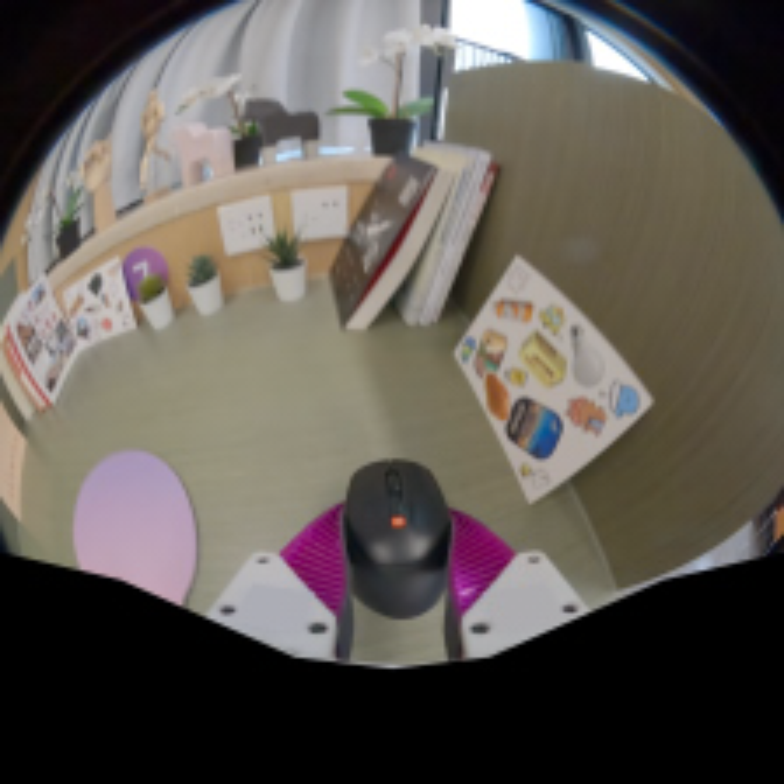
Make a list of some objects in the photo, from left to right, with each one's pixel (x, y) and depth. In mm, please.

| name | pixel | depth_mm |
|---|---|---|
| small potted succulent | [155, 302] | 377 |
| small potted succulent | [204, 281] | 409 |
| white wall socket | [246, 225] | 395 |
| small potted succulent | [288, 271] | 417 |
| white wall socket | [320, 215] | 423 |
| book | [390, 208] | 345 |
| book | [411, 299] | 402 |
| book | [428, 211] | 299 |
| book | [439, 295] | 396 |
| book | [460, 236] | 334 |
| sticker sheet | [547, 383] | 259 |

